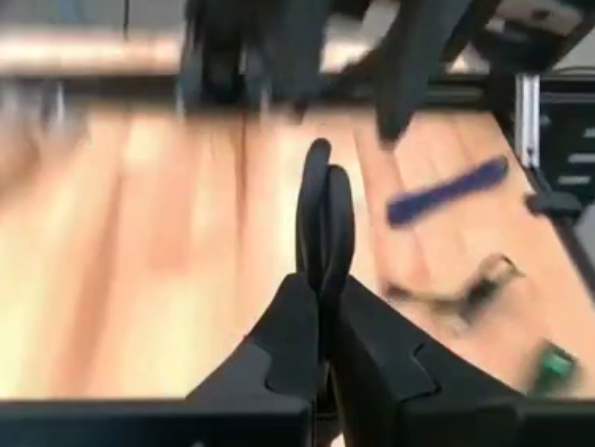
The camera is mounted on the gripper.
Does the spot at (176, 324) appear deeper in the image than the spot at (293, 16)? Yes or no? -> Yes
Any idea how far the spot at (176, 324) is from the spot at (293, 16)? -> 13.8 inches
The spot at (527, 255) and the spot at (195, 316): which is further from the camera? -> The spot at (527, 255)
